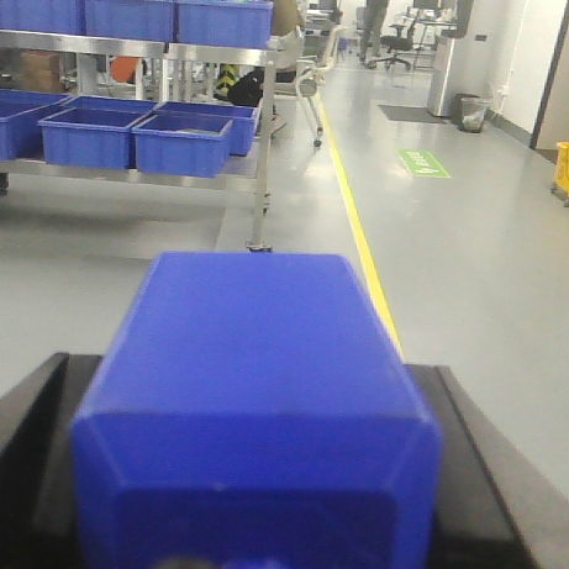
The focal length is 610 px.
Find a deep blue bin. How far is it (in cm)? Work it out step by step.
Position in the image: (253, 425)
Edges: (73, 422), (436, 422)
Span in pixels = 436 − 73 = 363 px
True span ≈ 4.2 cm
Distance from the camera = focal length × true span ÷ span in pixels = 610 × 4.2 ÷ 363 = 7.1 cm
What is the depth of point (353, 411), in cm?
7.3
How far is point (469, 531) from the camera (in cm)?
7.1
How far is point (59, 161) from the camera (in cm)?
235.9
